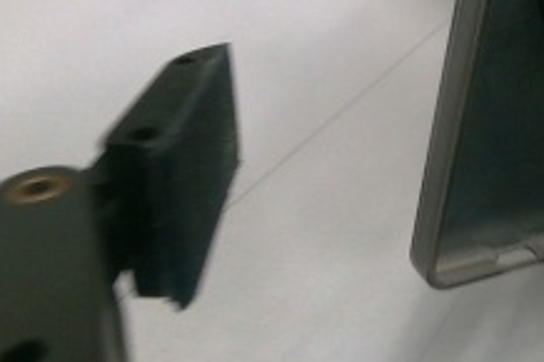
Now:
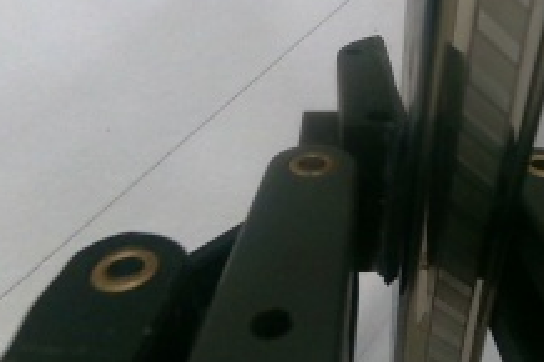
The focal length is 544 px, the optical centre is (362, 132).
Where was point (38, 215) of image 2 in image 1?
hidden
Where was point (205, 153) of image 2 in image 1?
[264, 203]
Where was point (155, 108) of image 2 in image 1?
hidden
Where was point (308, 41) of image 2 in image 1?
[347, 110]
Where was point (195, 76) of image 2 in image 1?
[253, 136]
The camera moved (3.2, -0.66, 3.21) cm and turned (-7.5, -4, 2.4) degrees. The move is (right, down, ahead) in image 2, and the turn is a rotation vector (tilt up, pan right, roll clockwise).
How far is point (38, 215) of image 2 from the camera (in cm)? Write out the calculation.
Match in image 1: hidden, so can't triangulate
Depth: about 17.2 cm
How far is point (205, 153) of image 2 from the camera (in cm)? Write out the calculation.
Match in image 1: (264, 203)
Lens distortion: small
With the camera's turn undone = (264, 203) rotated by (7.5, 4, -2.4) degrees = (305, 134)
Disparity in x = 305 - 205 = 100 px
Pixels from centre = 305 - 362 = -57 px
Depth = (focal length * move right - pixels from centre * move ahead) / disparity = (544 * 3.2 - (-57) * 3.21) / 100 = (1740.8 - (-182.97)) / 100 = 1923.77 / 100 = 19.2 cm
